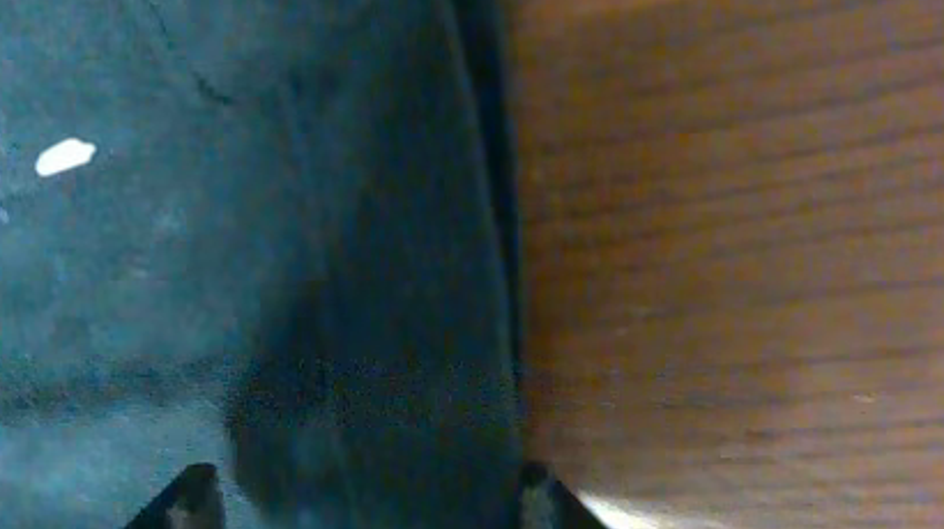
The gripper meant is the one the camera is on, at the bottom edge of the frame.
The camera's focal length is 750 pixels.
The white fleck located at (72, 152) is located 6.2 centimetres from the end effector's fingertips.
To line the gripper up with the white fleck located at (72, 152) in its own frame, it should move 4.0 centimetres to the left and 4.1 centimetres up.
